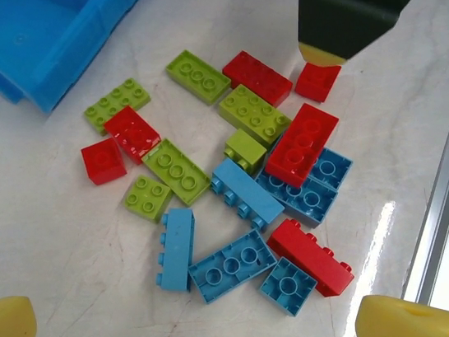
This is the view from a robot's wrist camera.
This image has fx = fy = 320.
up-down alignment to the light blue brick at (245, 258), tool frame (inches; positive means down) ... 3.5
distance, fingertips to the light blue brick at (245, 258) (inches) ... 6.8
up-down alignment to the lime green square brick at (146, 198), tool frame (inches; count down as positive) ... 2.2
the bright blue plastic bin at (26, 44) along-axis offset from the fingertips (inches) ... 13.5
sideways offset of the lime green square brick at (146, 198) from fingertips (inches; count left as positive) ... 1.6
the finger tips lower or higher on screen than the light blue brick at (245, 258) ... lower
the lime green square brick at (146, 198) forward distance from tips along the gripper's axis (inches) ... 7.1
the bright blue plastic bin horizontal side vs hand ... left
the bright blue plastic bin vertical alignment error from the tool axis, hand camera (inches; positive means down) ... -2.5
